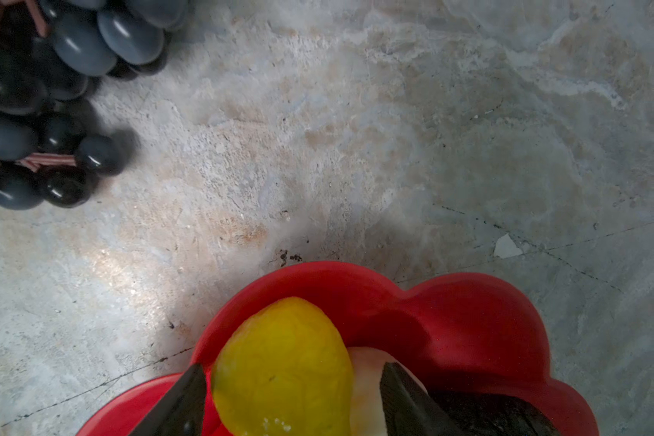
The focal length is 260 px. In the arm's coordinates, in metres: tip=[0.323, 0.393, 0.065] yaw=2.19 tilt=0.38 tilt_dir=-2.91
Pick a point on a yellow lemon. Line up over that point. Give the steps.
Yellow lemon: at (280, 384)
Going straight down, the gripper lands at: (290, 378)
Offset right in the picture ≈ -0.005 m
Offset up in the picture ≈ 0.010 m (measured in the arm's xy plane; from this camera angle, the point appears below the landing spot)
Picture right, in the arm's axes = (cos(yaw), sin(yaw)) = (cos(2.19), sin(2.19)) = (-0.580, 0.814)
Picture up, in the arm's axes = (-sin(yaw), cos(yaw)) = (-0.814, -0.580)
Move = offset right * picture right + offset up * picture up = -0.005 * (-0.580, 0.814) + 0.010 * (-0.814, -0.580) = (-0.005, -0.010) m
Goal = tip + move = (0.323, 0.393) + (-0.005, -0.010) = (0.318, 0.383) m
Distance to move = sqrt((-0.005)^2 + (-0.010)^2) = 0.011 m
Lined up to begin with (within 0.02 m)? 0.011 < 0.02, so yes
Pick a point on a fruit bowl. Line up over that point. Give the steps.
Fruit bowl: at (461, 328)
Going straight down, the gripper lands at: (290, 378)
Offset right in the picture ≈ 0.088 m
Offset up in the picture ≈ 0.003 m
Picture right, in the arm's axes = (cos(yaw), sin(yaw)) = (cos(2.19), sin(2.19)) = (-0.580, 0.814)
Picture up, in the arm's axes = (-sin(yaw), cos(yaw)) = (-0.814, -0.580)
Move = offset right * picture right + offset up * picture up = 0.088 * (-0.580, 0.814) + 0.003 * (-0.814, -0.580) = (-0.053, 0.070) m
Goal = tip + move = (0.323, 0.393) + (-0.053, 0.070) = (0.270, 0.463) m
Distance to move = sqrt((-0.053)^2 + 0.070^2) = 0.088 m
Lined up to begin with (within 0.02 m)? 0.088 >= 0.02, so no
